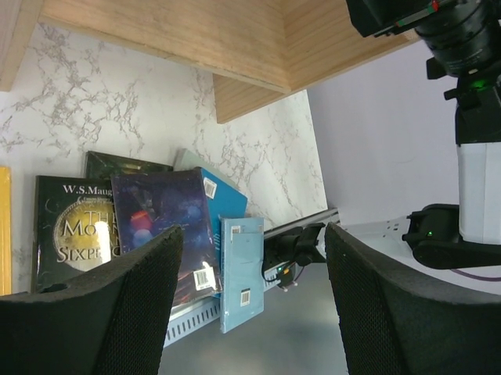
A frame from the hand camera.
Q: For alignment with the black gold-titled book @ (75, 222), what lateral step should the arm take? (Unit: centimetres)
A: Something like 25.9 centimetres left.
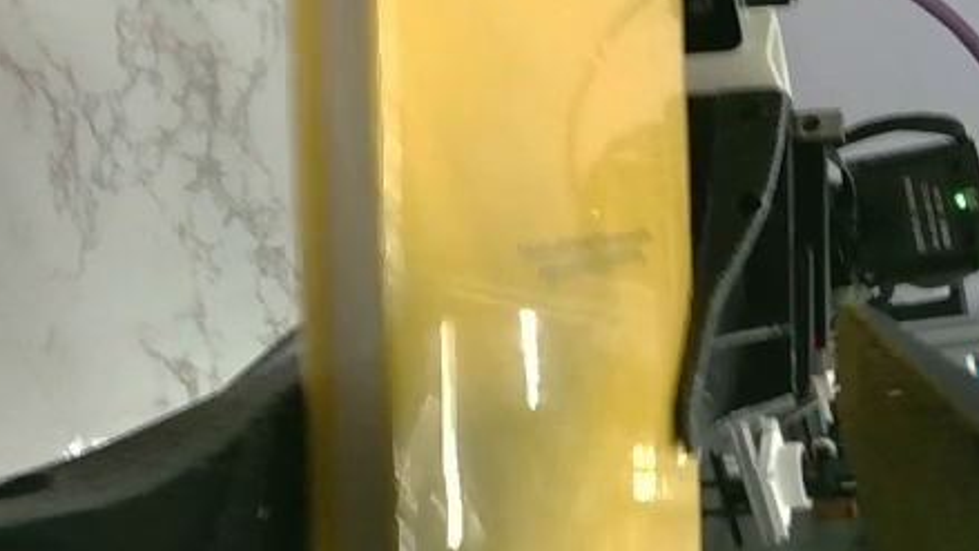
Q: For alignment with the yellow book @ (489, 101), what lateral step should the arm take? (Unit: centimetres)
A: Something like 1.7 centimetres left.
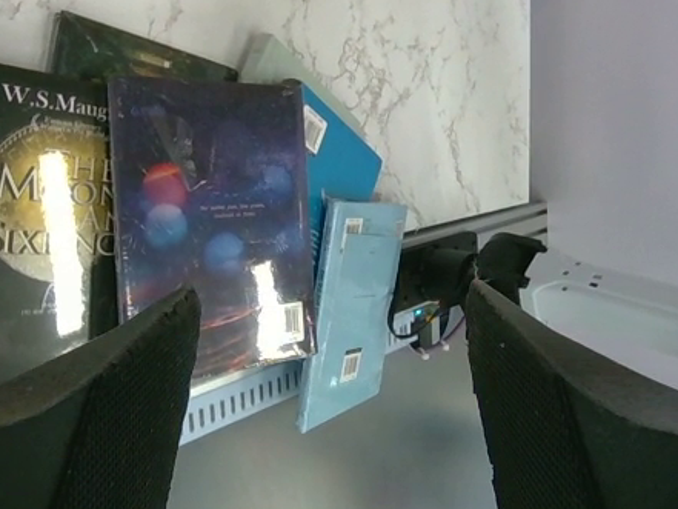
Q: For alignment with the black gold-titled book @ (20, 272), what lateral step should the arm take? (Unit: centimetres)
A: Something like 20.5 centimetres left.
